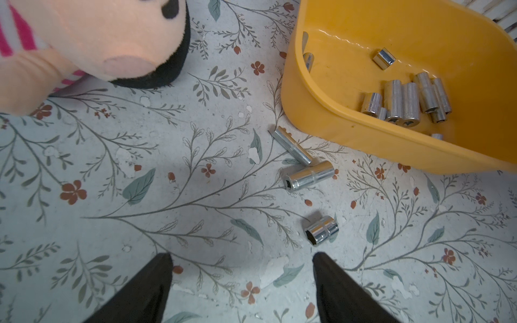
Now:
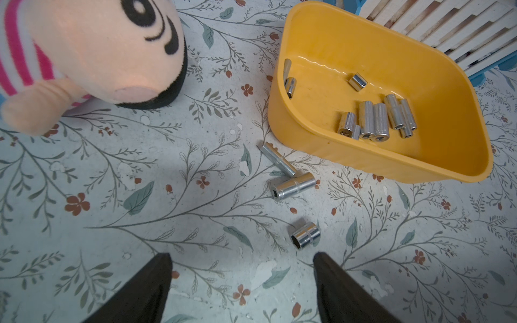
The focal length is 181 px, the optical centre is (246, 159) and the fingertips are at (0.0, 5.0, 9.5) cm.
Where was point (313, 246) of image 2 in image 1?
[329, 242]
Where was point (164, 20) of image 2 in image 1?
out of view
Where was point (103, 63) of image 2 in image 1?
[89, 28]
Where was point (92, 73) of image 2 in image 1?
[78, 40]
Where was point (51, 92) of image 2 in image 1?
[34, 65]
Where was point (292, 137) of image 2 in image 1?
[310, 120]
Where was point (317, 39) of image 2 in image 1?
[339, 8]
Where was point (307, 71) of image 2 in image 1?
[326, 46]
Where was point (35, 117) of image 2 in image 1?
[16, 93]
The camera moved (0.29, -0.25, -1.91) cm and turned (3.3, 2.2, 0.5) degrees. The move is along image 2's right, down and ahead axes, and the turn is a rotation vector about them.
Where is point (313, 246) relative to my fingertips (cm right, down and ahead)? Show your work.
Match in image 1: (329, 242)
Lens distortion: small
Corrected for the turn = (329, 242) rotated by (-3.3, -2.2, -0.5) degrees = (324, 253)
Shift in x = 324 - 313 = 11 px
Pixels from centre = 324 - 246 = 78 px
Depth = (focal length * move right - pixels from centre * move ahead) / shift = (181 * 0.29 - 78 * (-1.91)) / 11 = (52.49 - (-148.98)) / 11 = 201.47 / 11 = 18.3 cm
Right of the camera: about 6.9 cm
Down from the camera: about 8.3 cm
Offset = (right, down, depth) - fingertips = (6.9, 8.3, 18.3) - (0.0, 5.0, 9.5) = (6.9, 3.3, 8.8) cm
Is that point where the fingertips would close? no
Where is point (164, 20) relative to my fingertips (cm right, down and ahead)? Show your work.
Match in image 1: out of view, so can't triangulate
Depth by eye: about 13.5 cm
Right of the camera: about -6.0 cm
Down from the camera: about -9.7 cm
Offset = (right, down, depth) - fingertips = (-6.0, -9.7, 13.5) - (0.0, 5.0, 9.5) = (-6.0, -14.7, 4.0) cm
Is that point where the fingertips would close? no
